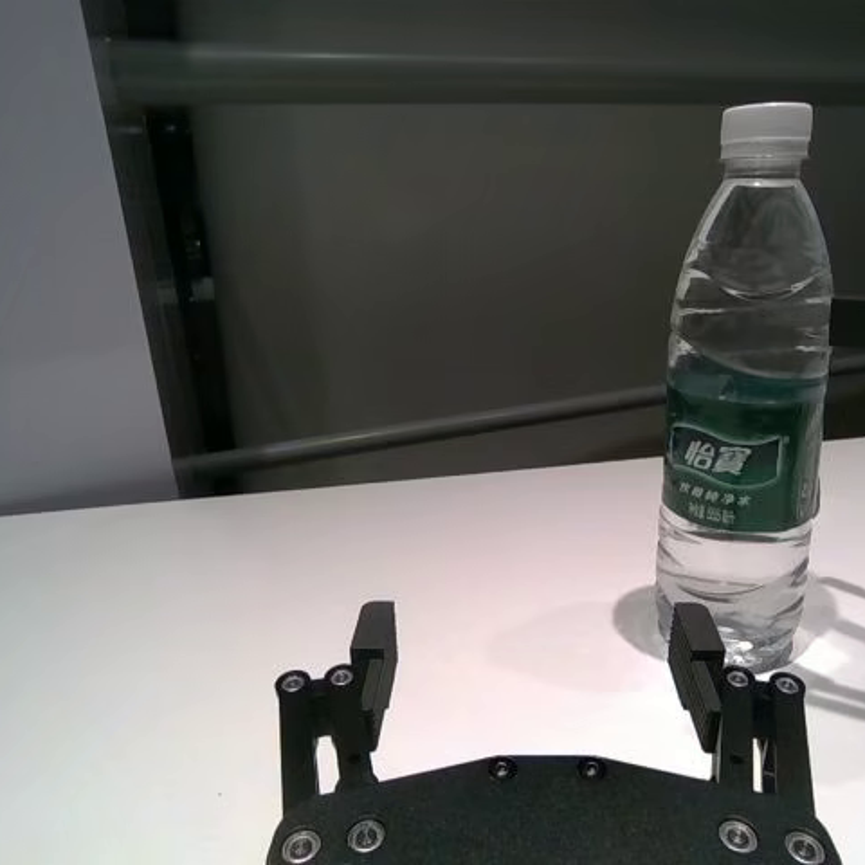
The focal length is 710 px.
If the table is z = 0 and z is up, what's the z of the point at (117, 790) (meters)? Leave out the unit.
0.000
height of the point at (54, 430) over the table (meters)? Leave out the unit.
0.053
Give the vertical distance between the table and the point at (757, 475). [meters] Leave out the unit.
0.093
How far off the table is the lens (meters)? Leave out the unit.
0.191
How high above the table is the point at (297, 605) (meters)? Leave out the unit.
0.000
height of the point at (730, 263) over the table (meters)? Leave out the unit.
0.166
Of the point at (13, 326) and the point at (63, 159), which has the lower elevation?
point at (13, 326)
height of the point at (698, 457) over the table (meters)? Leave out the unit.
0.096
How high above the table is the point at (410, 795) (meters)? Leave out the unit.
0.110
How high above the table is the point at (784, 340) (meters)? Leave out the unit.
0.141
